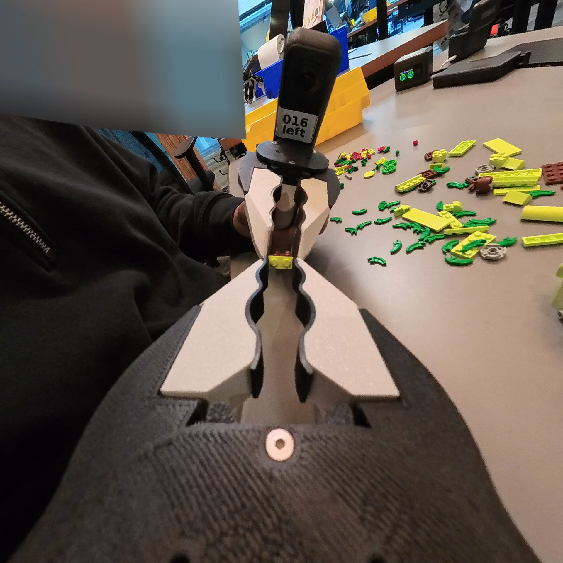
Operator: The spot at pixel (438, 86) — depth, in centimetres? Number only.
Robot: 50.5
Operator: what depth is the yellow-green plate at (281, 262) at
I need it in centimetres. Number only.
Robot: 15.3
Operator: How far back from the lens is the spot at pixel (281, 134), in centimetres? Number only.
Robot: 24.2
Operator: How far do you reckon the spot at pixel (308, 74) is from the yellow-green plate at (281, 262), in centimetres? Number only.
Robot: 16.1
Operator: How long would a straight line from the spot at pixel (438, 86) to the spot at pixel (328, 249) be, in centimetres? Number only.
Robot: 52.1
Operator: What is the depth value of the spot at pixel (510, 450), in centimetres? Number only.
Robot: 11.8
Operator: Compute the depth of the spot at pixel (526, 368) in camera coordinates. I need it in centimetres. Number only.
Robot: 13.7
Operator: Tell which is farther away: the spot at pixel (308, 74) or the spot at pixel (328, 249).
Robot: spot at pixel (328, 249)
